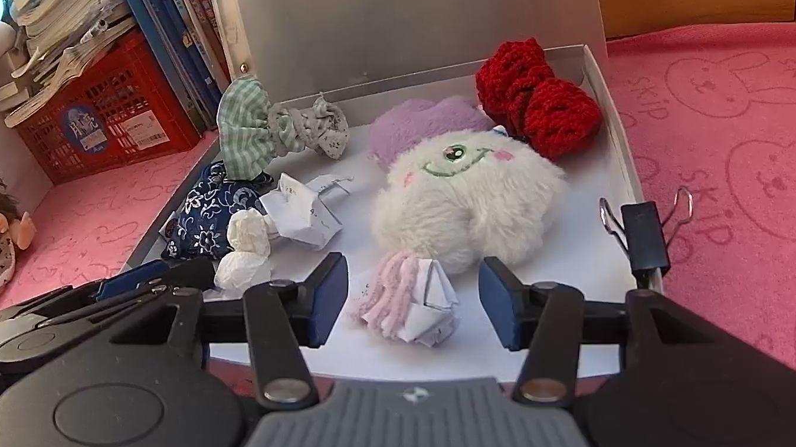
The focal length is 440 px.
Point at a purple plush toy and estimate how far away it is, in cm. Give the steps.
Pixel: (410, 122)
Edges: (370, 146), (473, 104)
Span in pixels = √((473 - 370)² + (146 - 104)²) = 111 px
Real span ≈ 6.8 cm
Distance = focal length · real span / span in pixels = 440 · 6.8 / 111 = 27.0 cm
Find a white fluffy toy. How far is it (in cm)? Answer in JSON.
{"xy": [466, 196], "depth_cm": 19.6}
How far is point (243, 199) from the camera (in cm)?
27.3
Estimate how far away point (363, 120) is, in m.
0.339
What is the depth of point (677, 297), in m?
0.158
